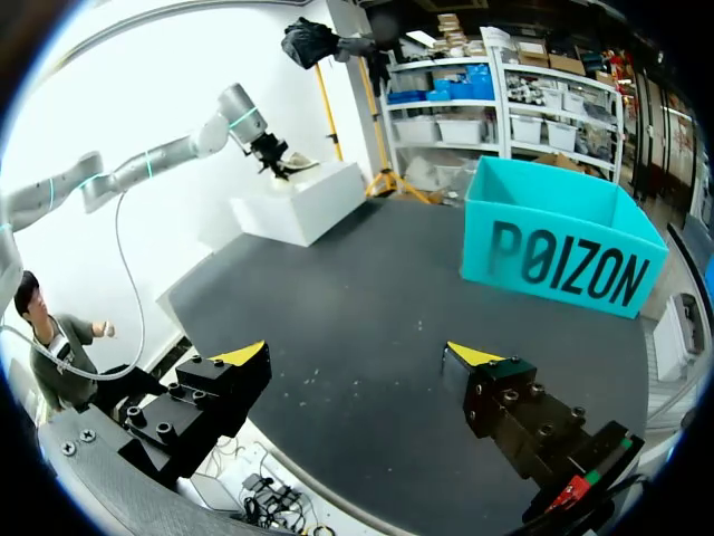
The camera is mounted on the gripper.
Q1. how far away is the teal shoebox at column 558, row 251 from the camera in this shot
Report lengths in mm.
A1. 257

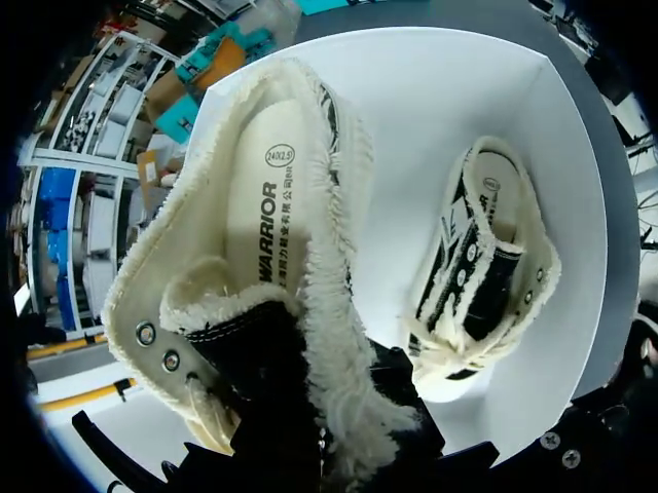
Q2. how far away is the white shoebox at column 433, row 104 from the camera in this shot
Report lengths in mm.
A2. 166

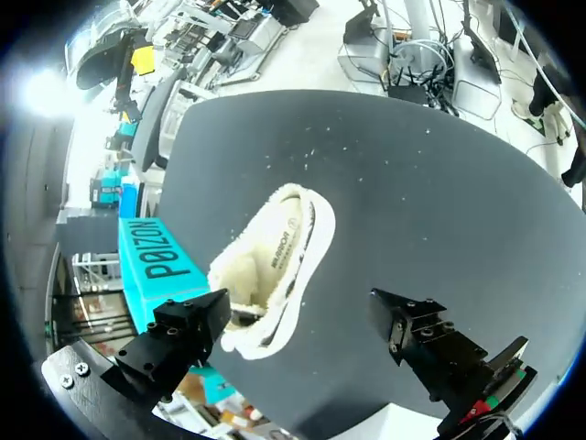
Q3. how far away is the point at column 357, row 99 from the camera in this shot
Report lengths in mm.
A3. 206

